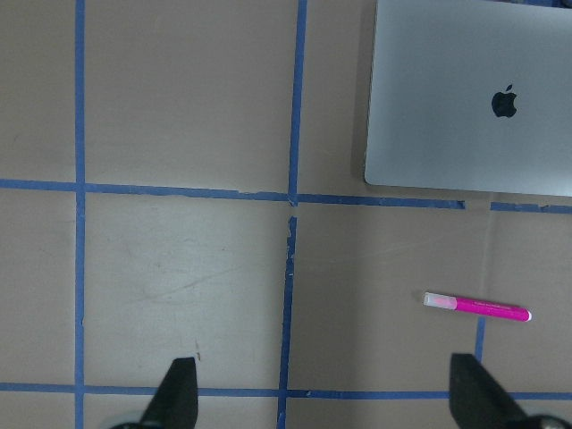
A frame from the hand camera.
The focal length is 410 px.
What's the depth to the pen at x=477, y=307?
In camera coordinates, the pen at x=477, y=307 has a depth of 497 mm.

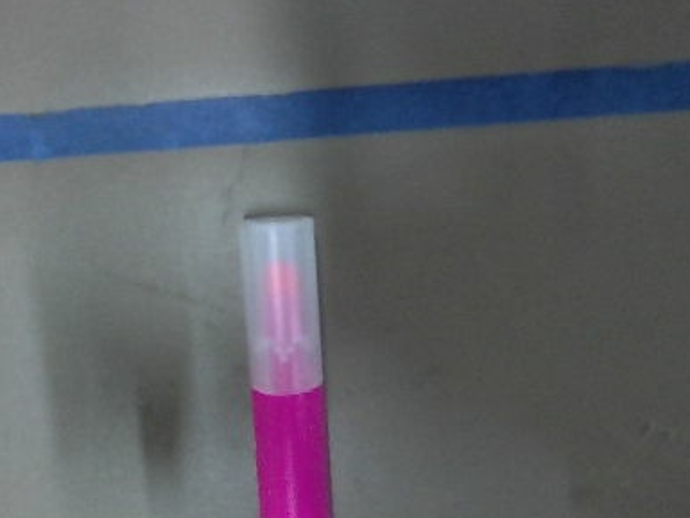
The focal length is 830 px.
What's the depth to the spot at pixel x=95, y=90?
In camera coordinates, the spot at pixel x=95, y=90 has a depth of 167 mm.

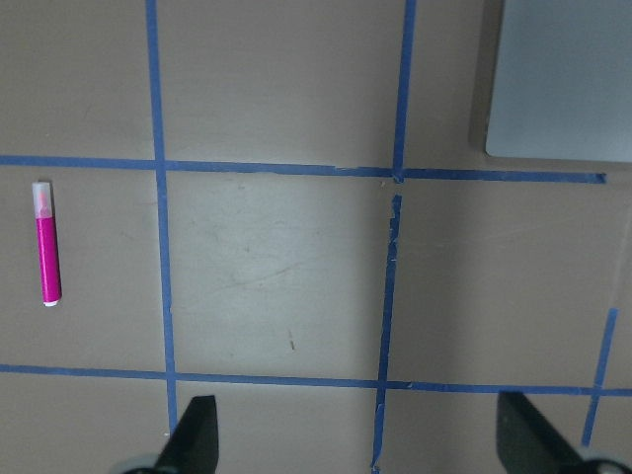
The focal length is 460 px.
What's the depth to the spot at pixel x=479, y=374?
In camera coordinates, the spot at pixel x=479, y=374 has a depth of 502 mm.

